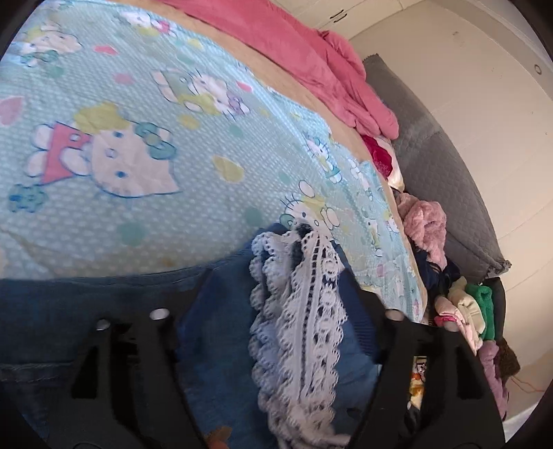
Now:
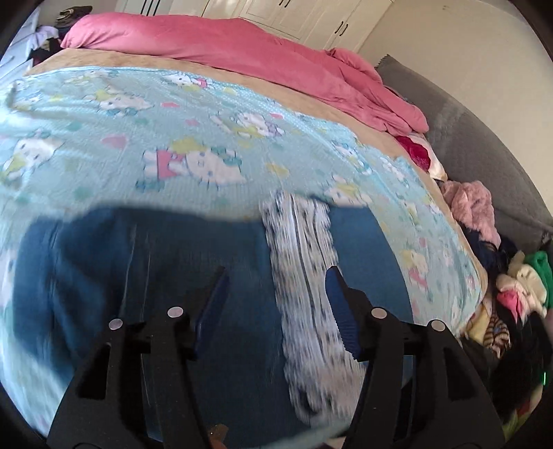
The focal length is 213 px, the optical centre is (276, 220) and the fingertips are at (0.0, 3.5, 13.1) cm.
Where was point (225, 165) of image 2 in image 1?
[149, 157]
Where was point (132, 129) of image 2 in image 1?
[38, 84]
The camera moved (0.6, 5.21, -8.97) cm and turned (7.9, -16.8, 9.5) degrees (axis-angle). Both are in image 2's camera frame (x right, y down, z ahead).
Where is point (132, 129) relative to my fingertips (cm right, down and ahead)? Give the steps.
Match in image 1: (38, 84)
Lens distortion: too large to triangulate
Estimated depth ~ 20.7 cm
Right of the camera ~ -18.3 cm
Down from the camera ~ -11.6 cm
From the fingertips = (right, down, depth) - fingertips = (-18.3, -11.6, 20.7) - (0.0, 3.5, 13.1) = (-18.3, -15.1, 7.6) cm
Would the fingertips close on that exact spot? no
